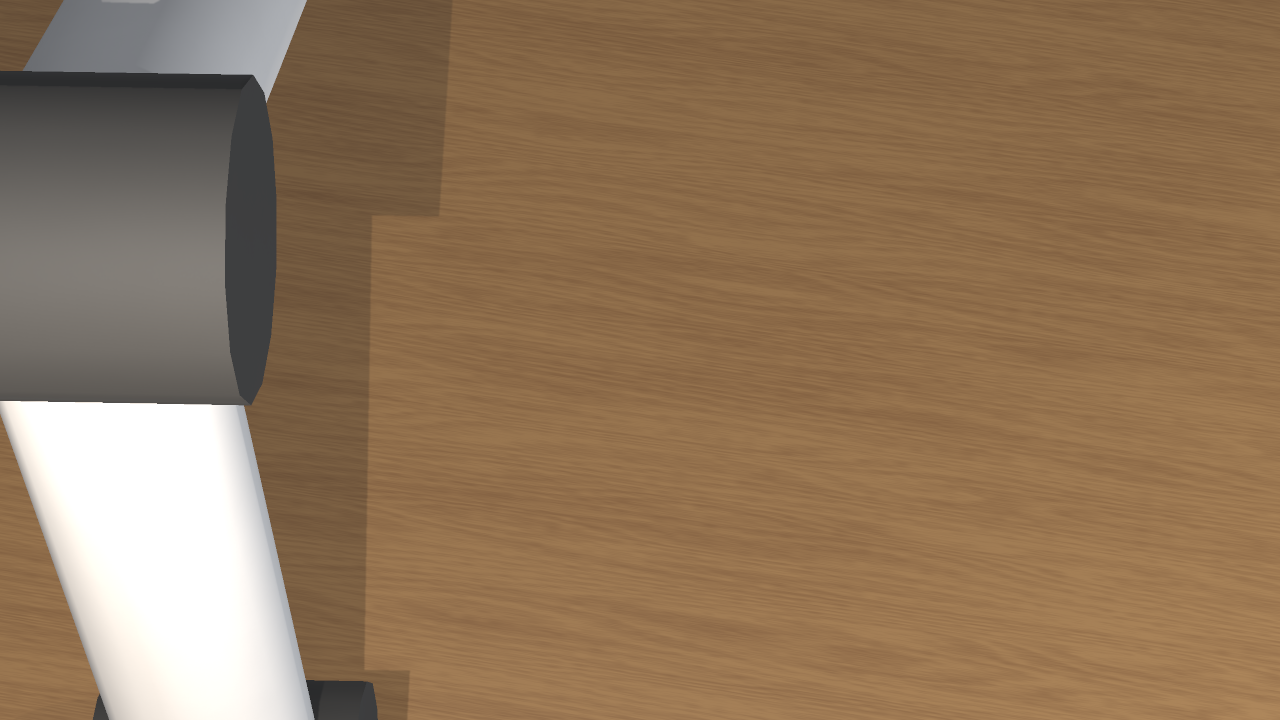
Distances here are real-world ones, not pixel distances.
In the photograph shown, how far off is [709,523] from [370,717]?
24.1 centimetres

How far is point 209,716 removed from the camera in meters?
1.024

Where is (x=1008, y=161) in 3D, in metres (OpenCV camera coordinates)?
(0.184, -0.099, 1.421)

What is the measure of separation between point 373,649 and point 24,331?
0.547 m

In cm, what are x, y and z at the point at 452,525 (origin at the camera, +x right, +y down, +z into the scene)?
(-8.9, 7.9, 135.3)

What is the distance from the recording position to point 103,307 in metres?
0.800

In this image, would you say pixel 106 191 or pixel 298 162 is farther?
pixel 298 162

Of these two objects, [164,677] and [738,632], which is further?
[738,632]

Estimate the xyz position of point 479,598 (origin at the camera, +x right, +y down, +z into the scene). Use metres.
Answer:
(-0.076, 0.112, 1.339)

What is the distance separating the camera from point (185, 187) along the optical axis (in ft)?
2.612

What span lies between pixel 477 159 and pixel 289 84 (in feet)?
0.346

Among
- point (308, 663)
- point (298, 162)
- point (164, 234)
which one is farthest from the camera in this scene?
point (298, 162)

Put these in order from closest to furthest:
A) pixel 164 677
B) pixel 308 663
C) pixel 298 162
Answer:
pixel 164 677 → pixel 308 663 → pixel 298 162

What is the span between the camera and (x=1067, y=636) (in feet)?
4.358

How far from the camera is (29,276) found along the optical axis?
2.613 ft

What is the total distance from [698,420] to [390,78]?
242 millimetres

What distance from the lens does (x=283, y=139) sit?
143.1 cm

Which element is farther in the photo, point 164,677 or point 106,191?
point 164,677

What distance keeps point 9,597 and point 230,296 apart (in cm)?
58.2

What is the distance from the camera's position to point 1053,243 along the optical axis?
4.607 ft

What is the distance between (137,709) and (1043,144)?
603 millimetres

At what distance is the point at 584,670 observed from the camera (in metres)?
1.325

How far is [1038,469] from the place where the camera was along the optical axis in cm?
136.0
